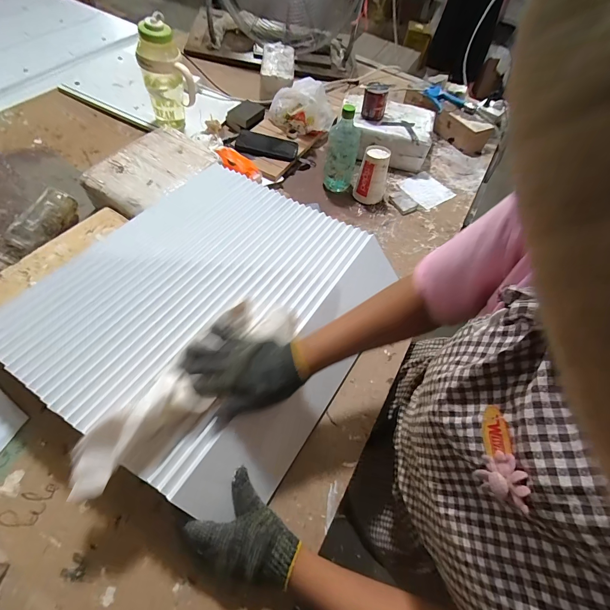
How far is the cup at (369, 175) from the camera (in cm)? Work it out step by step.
Opposite edges: (380, 146), (366, 205)
Actual size ≈ 15.8 cm
Size in pixels = √((380 − 366)² + (205 − 146)²) = 61 px
Focal length ≈ 320 px
Depth = focal length × actual size ÷ size in pixels = 320 × 15.8 ÷ 61 = 82.9 cm
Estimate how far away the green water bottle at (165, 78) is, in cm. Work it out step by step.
Opposite edges: (146, 17), (183, 131)
Actual size ≈ 31.3 cm
Size in pixels = √((183 − 146)² + (131 − 17)²) = 120 px
Depth = focal length × actual size ÷ size in pixels = 320 × 31.3 ÷ 120 = 83.5 cm
